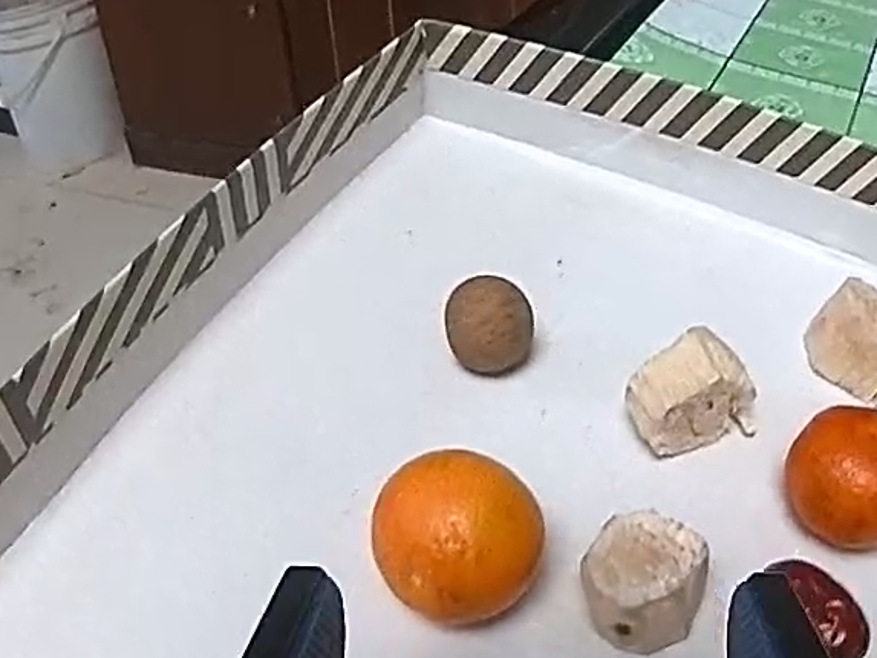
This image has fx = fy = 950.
- Suppose the picture is rotated 270 degrees counterclockwise. Is the beige chunk then in the bottom or top half?
Options: bottom | top
- bottom
- If you resized a life-size image of the white bucket at x=49, y=60 to match the actual dimensions of the beige chunk, would you be enlarging it?
Options: no | yes
- no
- If this shot were displayed unmirrored, unlike a selfie preview, is the beige chunk on the right or left of the brown round fruit at x=489, y=322?
Options: left | right
- right
- Would the beige chunk take up more room on the table than the white bucket at x=49, y=60?
Options: yes | no
- no
- Rotate this image 180 degrees: would the beige chunk then appear higher than the brown round fruit at x=489, y=322?
Options: no | yes
- yes
